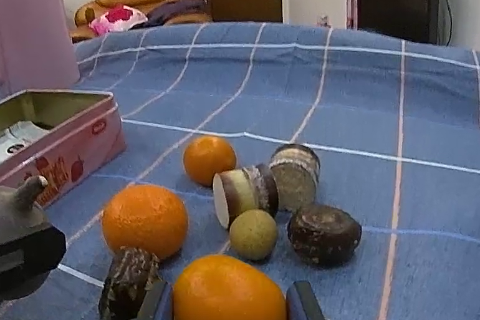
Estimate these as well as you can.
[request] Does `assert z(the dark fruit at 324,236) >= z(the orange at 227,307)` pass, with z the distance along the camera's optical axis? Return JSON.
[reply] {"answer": "yes"}
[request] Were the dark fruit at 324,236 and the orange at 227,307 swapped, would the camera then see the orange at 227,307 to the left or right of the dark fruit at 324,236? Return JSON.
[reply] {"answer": "right"}
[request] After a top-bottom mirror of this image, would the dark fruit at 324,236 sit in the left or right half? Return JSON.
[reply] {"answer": "right"}
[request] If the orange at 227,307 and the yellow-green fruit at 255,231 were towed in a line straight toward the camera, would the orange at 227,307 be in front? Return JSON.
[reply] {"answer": "yes"}
